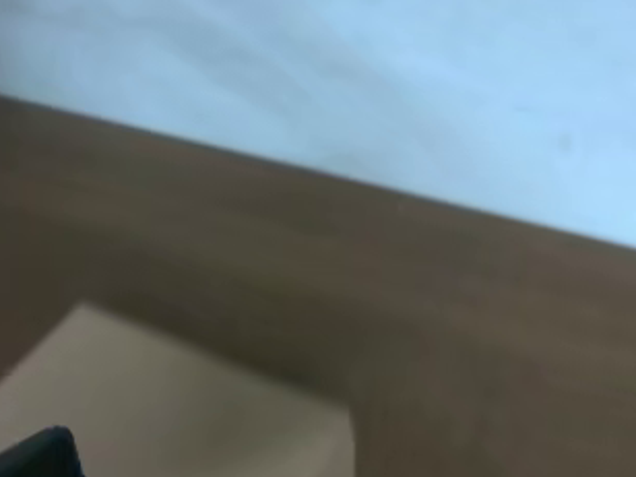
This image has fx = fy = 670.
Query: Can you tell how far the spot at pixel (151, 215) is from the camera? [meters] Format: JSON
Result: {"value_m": 0.667}
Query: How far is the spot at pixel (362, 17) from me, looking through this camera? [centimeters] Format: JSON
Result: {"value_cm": 55.0}
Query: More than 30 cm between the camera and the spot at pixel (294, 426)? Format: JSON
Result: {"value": true}
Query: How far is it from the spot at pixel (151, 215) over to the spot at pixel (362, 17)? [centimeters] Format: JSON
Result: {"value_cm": 27.7}
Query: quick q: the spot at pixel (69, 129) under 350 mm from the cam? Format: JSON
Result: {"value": false}
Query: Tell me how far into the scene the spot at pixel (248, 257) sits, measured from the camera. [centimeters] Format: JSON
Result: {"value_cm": 61.9}
